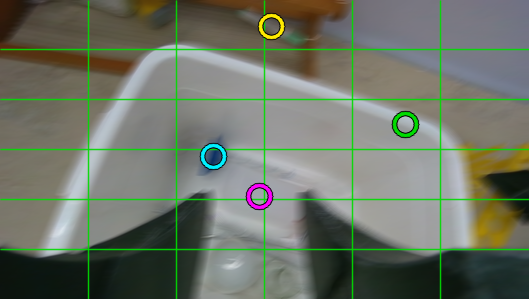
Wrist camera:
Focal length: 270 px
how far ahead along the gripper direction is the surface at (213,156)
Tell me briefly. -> 0.152 m more.
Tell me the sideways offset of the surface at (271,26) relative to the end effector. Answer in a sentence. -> My estimate is 0.013 m to the right.
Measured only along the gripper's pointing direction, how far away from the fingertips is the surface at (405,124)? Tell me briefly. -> 0.120 m ahead.
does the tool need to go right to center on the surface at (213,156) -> Nope.
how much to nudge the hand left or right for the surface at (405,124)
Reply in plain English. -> 0.147 m to the right to line up with the surface at (405,124).
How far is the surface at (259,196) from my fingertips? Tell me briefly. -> 0.229 m in a straight line.
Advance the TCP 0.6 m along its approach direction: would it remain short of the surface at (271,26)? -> Nope.
